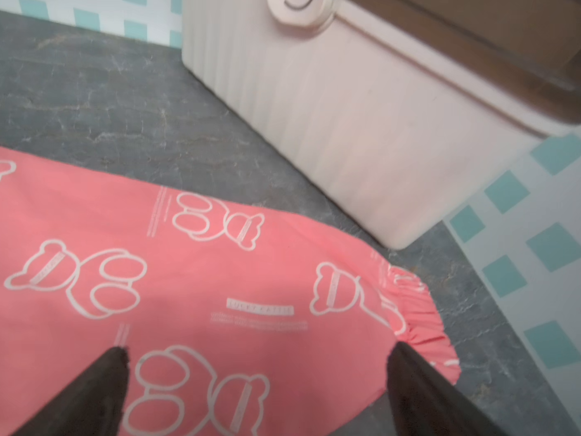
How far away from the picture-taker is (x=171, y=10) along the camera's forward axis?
0.365 metres

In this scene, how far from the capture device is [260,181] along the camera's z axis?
10.00 inches

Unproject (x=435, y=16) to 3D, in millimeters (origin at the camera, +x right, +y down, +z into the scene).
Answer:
(78, -104, 163)

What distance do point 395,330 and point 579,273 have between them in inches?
7.36

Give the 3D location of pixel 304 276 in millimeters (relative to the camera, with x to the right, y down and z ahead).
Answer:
(8, 37, 194)

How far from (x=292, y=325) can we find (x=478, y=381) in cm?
13.9

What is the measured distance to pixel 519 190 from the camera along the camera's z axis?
0.308 m

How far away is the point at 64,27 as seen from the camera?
11.63 inches

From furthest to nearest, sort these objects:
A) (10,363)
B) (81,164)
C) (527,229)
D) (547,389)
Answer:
(527,229) > (547,389) > (81,164) > (10,363)

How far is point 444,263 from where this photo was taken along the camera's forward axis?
279 mm

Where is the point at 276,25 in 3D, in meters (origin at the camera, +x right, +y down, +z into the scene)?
(-0.013, -0.145, 0.222)

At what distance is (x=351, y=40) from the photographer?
19.3cm

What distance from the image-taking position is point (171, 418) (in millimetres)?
125

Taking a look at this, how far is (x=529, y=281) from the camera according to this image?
29.8cm

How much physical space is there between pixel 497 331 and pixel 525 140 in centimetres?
15.2

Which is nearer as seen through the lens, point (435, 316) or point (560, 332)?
point (435, 316)

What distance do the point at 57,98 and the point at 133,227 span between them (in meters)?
0.160

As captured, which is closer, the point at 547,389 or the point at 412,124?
the point at 412,124

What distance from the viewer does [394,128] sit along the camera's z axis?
0.669ft

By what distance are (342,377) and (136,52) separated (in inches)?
15.10

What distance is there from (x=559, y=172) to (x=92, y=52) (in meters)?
0.482

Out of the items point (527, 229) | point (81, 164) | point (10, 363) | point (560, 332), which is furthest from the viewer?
point (527, 229)

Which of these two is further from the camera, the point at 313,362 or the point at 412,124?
the point at 412,124
